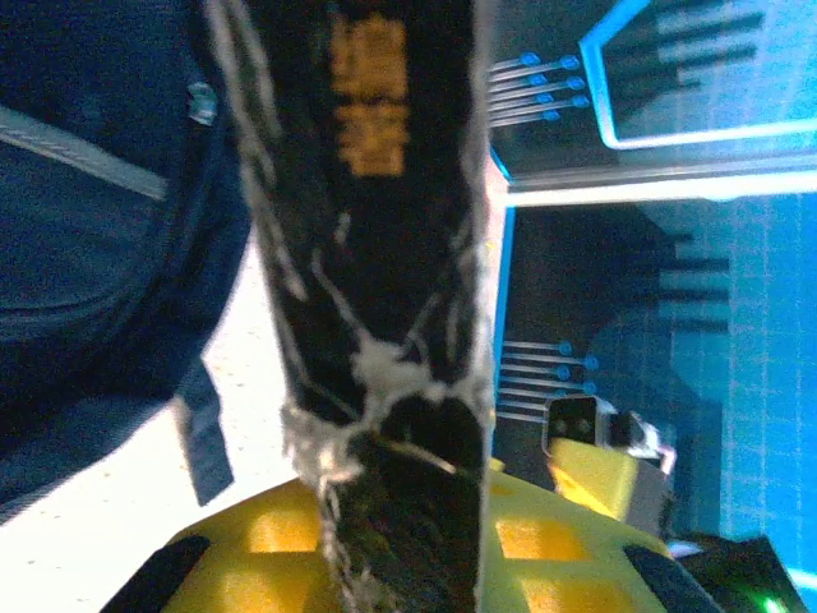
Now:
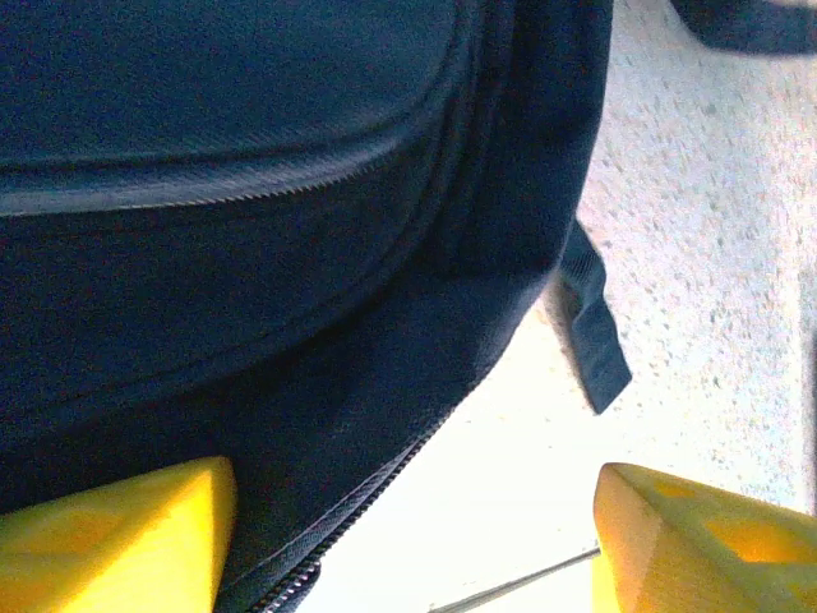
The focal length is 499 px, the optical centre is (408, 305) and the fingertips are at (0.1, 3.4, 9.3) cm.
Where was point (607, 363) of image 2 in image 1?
[214, 469]
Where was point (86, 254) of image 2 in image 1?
out of view
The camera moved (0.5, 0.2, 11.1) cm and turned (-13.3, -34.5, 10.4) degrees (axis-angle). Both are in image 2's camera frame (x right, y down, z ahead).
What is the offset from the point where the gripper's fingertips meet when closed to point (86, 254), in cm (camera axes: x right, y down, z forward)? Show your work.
In image 1: out of view, so can't triangulate
Depth ≈ 8.5 cm
Right of the camera = (x − centre x) × depth / focal length = (86 − 408) × 8.5 / 499 = -5.5 cm
Down from the camera = (y − centre y) × depth / focal length = (254 − 305) × 8.5 / 499 = -0.9 cm
Offset = (right, down, depth) − fingertips = (-5.5, -0.9, 8.5) − (0.1, 3.4, 9.3) = (-5.6, -4.3, -0.8) cm
Between the fingers? no
